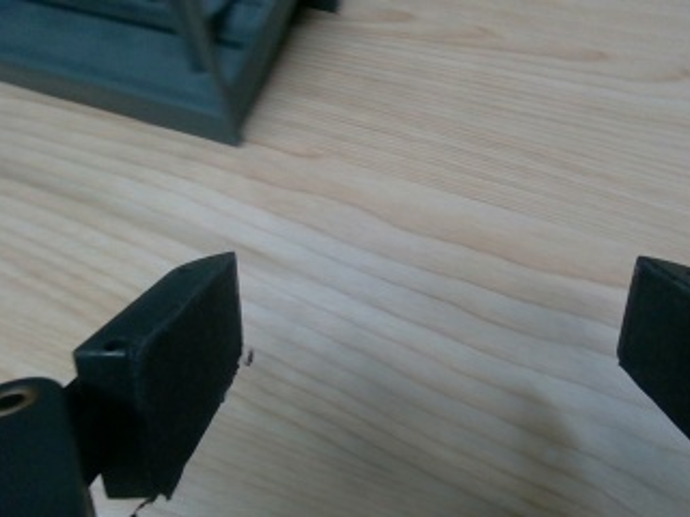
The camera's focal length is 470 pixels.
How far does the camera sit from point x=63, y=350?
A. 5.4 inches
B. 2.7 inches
A
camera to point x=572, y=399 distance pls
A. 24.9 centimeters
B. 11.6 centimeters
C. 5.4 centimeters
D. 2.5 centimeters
B
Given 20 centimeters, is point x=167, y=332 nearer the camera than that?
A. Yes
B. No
A
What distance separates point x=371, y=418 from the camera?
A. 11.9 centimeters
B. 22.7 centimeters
A
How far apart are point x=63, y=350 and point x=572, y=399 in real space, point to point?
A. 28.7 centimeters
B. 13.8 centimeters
B
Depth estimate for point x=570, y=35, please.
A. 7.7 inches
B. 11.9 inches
A
